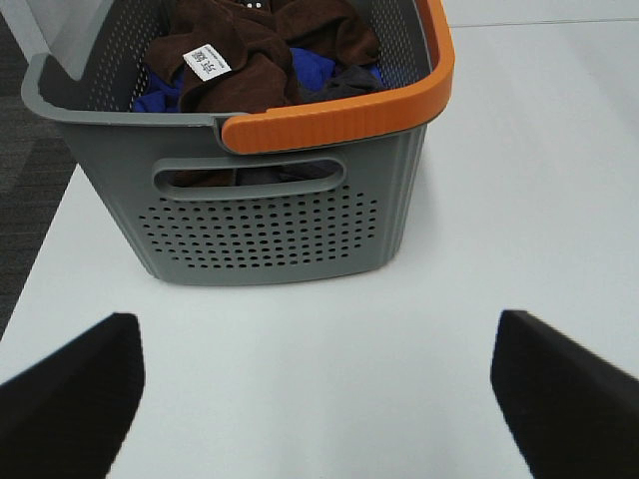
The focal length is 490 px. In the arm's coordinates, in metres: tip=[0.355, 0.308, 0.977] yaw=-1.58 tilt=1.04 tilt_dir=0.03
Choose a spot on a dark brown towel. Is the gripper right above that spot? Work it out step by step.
Dark brown towel: at (256, 45)
Going straight down, the gripper lands: below the picture
Error right in the picture ≈ -0.059 m
Error up in the picture ≈ 0.339 m
Picture right, in the arm's axes = (cos(yaw), sin(yaw)) = (cos(-1.58), sin(-1.58)) = (-0.009, -1.000)
Picture up, in the arm's axes = (-sin(yaw), cos(yaw)) = (1.000, -0.009)
Move = error right × picture right + error up × picture up = -0.059 × (-0.009, -1.000) + 0.339 × (1.000, -0.009) = (0.340, 0.056) m
New position = tip + move = (0.355, 0.308) + (0.340, 0.056) = (0.695, 0.364) m
Distance to move = √(0.340² + 0.056²) = 0.345 m
Lined up (within 0.02 m)? 0.345 ≥ 0.02, so no
